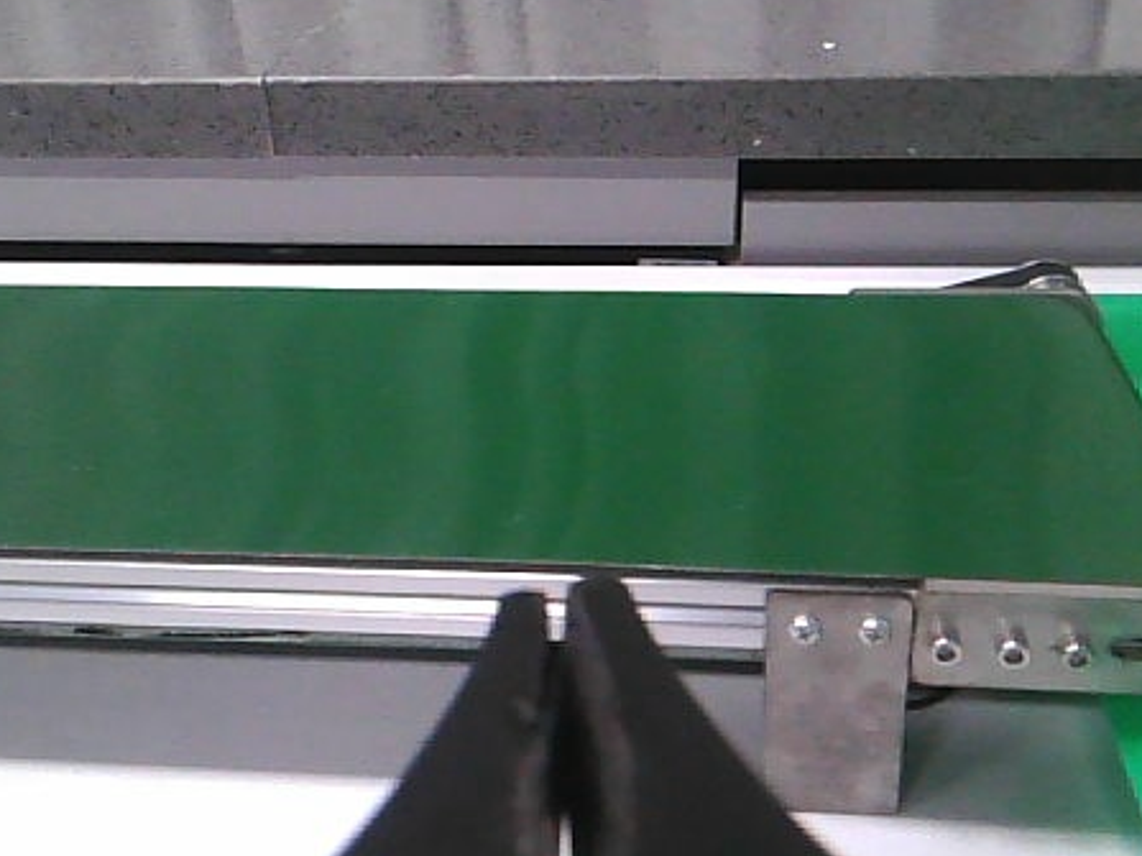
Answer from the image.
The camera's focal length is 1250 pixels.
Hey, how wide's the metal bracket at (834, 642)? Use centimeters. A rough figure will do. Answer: That'd be about 3 centimetres.
